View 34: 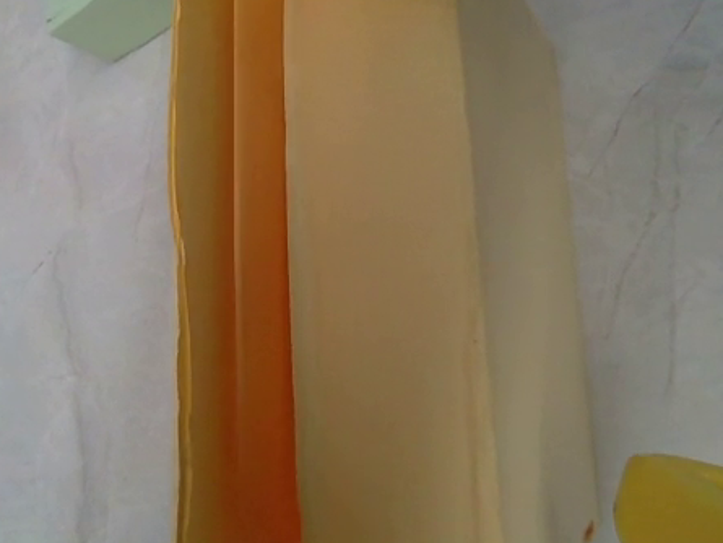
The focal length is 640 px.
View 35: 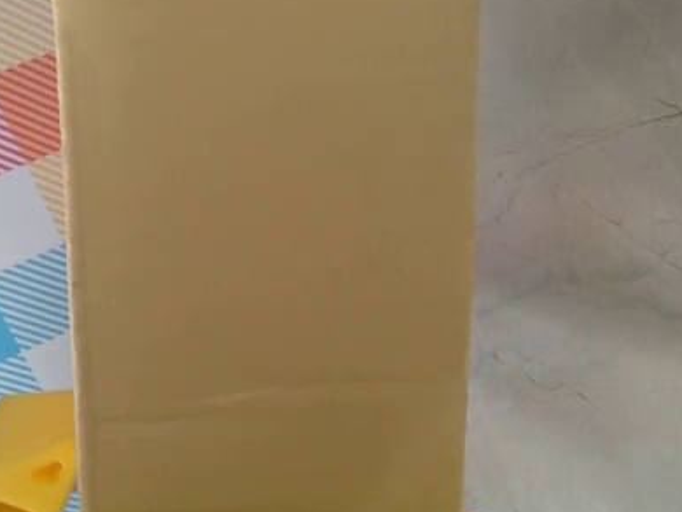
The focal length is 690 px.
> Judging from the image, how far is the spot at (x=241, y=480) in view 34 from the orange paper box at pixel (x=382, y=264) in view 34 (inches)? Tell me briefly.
Approximately 2.1 inches.
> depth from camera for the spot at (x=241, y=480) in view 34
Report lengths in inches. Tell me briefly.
5.1 inches or so.
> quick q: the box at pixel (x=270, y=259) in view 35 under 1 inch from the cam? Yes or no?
No.
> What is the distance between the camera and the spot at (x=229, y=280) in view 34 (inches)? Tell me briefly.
Maybe 5.0 inches.
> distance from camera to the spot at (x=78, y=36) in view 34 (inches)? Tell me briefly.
Around 11.4 inches.
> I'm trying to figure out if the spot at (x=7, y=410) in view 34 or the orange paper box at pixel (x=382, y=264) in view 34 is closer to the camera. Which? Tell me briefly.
The orange paper box at pixel (x=382, y=264) in view 34, by the look of it.
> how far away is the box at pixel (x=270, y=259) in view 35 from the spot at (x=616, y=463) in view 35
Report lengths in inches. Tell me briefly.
I get 8.4 inches.
